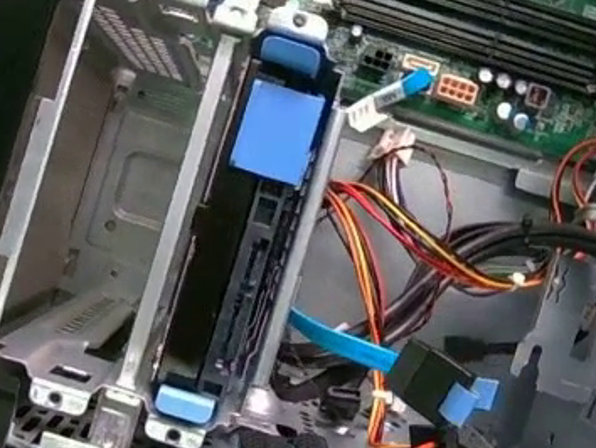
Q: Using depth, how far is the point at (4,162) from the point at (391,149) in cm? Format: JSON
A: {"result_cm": 21}
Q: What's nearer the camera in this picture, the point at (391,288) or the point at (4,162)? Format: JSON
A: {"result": "point at (4,162)"}
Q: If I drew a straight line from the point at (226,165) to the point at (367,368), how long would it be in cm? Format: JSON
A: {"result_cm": 13}
